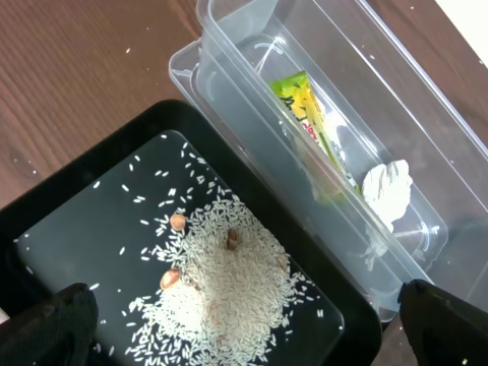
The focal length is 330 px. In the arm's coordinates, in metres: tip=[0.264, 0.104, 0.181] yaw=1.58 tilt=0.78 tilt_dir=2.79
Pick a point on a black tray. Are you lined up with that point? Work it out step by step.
Black tray: at (72, 222)
Spot straight below the gripper: (168, 283)
Error right in the picture ≈ -0.079 m
Error up in the picture ≈ 0.047 m
Picture right, in the arm's axes = (cos(yaw), sin(yaw)) = (cos(1.58), sin(1.58)) = (-0.009, 1.000)
Picture up, in the arm's axes = (-sin(yaw), cos(yaw)) = (-1.000, -0.009)
Move = error right · picture right + error up · picture up = -0.079 · (-0.009, 1.000) + 0.047 · (-1.000, -0.009) = (-0.046, -0.079) m
Goal = tip + move = (0.264, 0.104) + (-0.046, -0.079) = (0.218, 0.025) m
Distance to move = √((-0.046)² + (-0.079)²) = 0.091 m
Lined up (within 0.02 m)? 0.091 ≥ 0.02, so no
